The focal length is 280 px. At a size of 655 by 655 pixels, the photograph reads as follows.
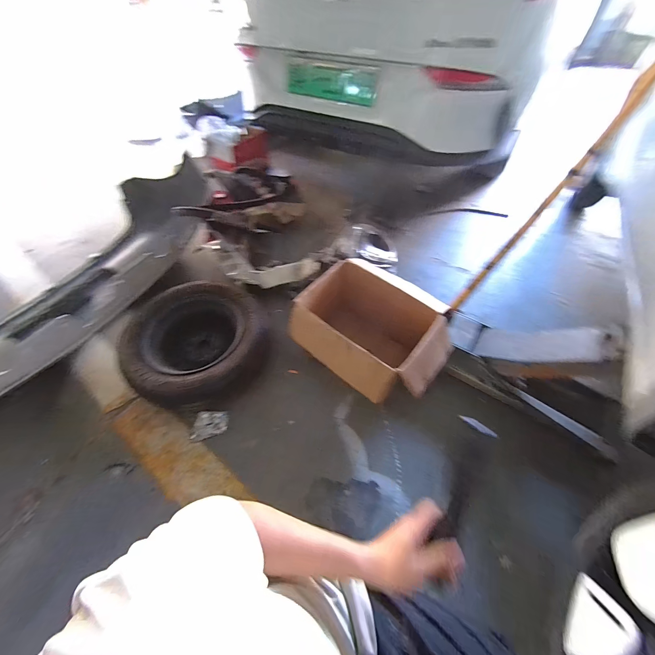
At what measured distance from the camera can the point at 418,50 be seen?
4.222 feet

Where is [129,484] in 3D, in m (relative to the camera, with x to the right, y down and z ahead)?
(-0.609, 0.484, 0.870)

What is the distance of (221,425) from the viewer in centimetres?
96.4

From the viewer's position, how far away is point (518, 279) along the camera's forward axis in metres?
1.38

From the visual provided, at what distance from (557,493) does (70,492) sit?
1.49 m

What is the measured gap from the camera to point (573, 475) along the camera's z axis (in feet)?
2.79

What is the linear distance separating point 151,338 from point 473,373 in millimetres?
1215

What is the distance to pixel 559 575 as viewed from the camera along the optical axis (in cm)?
54.6

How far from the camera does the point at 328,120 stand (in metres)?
1.58

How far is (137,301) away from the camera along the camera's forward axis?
3.851 ft

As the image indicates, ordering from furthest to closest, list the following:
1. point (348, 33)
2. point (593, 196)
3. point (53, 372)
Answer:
point (593, 196)
point (348, 33)
point (53, 372)

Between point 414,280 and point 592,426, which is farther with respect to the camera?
point 414,280

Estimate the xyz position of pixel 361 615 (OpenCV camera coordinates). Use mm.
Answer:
(52, 449, 441)

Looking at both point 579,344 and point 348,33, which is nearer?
point 579,344

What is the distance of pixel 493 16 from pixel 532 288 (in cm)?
108.2

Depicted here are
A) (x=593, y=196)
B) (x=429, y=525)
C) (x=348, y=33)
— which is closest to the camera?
(x=429, y=525)

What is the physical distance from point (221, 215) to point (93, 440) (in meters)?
0.93

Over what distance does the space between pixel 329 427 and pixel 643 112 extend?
2.37m

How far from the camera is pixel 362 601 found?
45.1 centimetres

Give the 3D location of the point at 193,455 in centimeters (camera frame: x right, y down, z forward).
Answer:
(-43.5, 41.6, 91.9)

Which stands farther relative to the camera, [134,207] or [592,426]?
[134,207]

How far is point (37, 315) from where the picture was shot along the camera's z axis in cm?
124.6

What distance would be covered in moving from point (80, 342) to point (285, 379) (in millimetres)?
782
